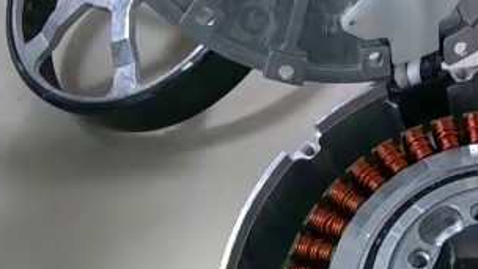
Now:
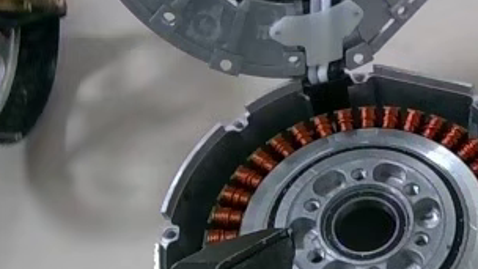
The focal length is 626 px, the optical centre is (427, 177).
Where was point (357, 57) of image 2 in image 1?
[459, 47]
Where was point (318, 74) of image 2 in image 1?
[408, 74]
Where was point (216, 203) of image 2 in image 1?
[287, 261]
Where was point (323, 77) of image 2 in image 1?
[414, 78]
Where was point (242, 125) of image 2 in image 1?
[313, 150]
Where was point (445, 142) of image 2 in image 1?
out of view
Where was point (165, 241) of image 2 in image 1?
out of view
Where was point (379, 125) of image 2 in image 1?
out of view
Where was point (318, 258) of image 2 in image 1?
out of view
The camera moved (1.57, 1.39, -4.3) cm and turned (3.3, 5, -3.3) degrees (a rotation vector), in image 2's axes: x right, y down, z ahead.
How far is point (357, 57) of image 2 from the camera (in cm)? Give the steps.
In image 1: (459, 47)
Lens distortion: small
With the camera's turn undone = (459, 47) rotated by (-3.3, -5, 3.3) degrees = (411, 85)
Parallax in x = 411 - 357 = 54 px
Pixels from centre = 411 - 427 = -16 px
Depth = (focal length * move right - pixels from centre * move ahead) / parallax = (626 * 1.57 - (-16) * (-4.3)) / 54 = (982.82 - 68.8) / 54 = 914.02 / 54 = 16.9 cm
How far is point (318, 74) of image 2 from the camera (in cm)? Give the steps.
In image 1: (408, 74)
Lens distortion: small
With the camera's turn undone = (408, 74) rotated by (-3.3, -5, 3.3) degrees = (358, 108)
Parallax in x = 358 - 318 = 40 px
Pixels from centre = 358 - 427 = -69 px
Depth = (focal length * move right - pixels from centre * move ahead) / parallax = (626 * 1.57 - (-69) * (-4.3)) / 40 = (982.82 - 296.7) / 40 = 686.12 / 40 = 17.2 cm
